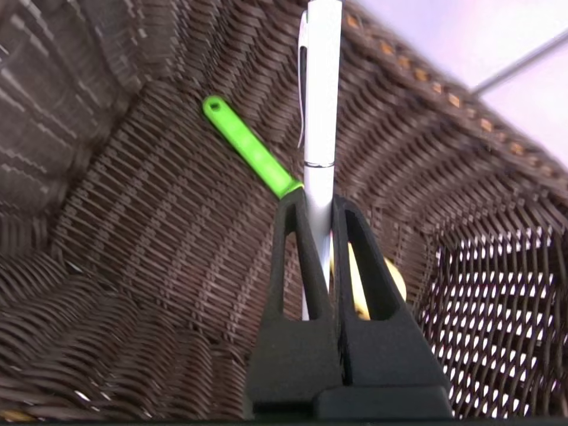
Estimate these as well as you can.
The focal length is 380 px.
Query: Estimate the camera's range to the white pen @ (322, 106). I need it in inches. Digits only.
Result: 4.5
Query: What's farther from the viewpoint: point (137, 171) or point (320, 357)?
Result: point (137, 171)
Query: Estimate the camera's range to point (390, 232). I need it in inches. Digits only.
Result: 10.5
Query: If I'm looking through this camera, how far away is point (435, 328) in inches? Digits only.
Result: 9.8
Query: Let me check the distance from point (320, 357) to point (102, 83). I need it in inches. Digits only.
Result: 7.1
Query: What is the range offset of point (435, 213) behind point (102, 83) in inches? Digits only.
Result: 2.3
